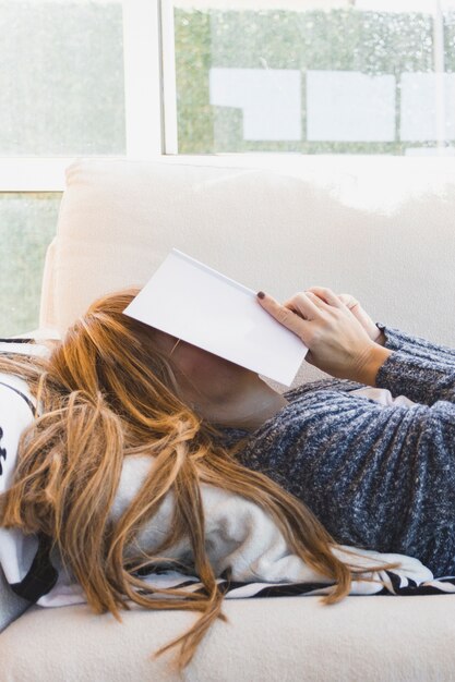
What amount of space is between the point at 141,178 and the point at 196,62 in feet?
2.54

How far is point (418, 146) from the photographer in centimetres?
207

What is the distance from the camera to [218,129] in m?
2.05

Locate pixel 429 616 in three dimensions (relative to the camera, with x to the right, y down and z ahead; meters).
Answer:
(0.19, 0.25, 0.78)

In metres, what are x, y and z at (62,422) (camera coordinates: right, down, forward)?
(-0.18, 0.09, 0.91)

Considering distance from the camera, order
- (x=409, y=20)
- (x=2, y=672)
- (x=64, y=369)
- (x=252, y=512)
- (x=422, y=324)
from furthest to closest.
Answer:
(x=409, y=20), (x=422, y=324), (x=64, y=369), (x=252, y=512), (x=2, y=672)

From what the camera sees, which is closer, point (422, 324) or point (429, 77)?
point (422, 324)

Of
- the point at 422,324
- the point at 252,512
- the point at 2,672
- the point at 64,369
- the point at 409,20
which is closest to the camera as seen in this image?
the point at 2,672

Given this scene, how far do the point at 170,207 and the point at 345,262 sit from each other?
0.96ft

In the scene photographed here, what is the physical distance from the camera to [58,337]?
1.37 metres

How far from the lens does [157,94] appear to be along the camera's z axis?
2.02 m

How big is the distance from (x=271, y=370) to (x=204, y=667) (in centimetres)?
39

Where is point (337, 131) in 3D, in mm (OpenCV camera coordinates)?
(269, -513, 2061)

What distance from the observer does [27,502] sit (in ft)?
2.71

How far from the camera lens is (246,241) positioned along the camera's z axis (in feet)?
4.37

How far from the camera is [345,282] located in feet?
4.36

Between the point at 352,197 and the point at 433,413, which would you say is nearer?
the point at 433,413

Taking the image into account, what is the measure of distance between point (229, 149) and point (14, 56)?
1.82ft

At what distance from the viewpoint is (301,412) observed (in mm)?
1006

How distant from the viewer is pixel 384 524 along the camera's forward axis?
938mm

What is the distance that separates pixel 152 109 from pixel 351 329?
1089 mm

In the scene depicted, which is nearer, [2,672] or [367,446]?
[2,672]

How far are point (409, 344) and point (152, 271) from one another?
41 centimetres
